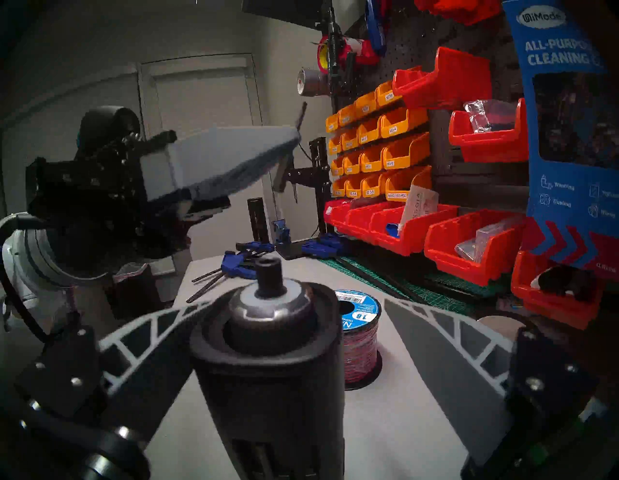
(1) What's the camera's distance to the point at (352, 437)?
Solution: The camera is 209 mm from the point at (352, 437).
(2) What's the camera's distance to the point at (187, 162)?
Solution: The camera is 132 mm from the point at (187, 162).
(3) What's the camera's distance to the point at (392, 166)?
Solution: The camera is 543 mm from the point at (392, 166).
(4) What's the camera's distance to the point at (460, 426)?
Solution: The camera is 59 mm from the point at (460, 426).
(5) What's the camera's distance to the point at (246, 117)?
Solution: The camera is 2260 mm from the point at (246, 117).
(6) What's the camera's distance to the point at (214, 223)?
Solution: The camera is 2325 mm from the point at (214, 223).
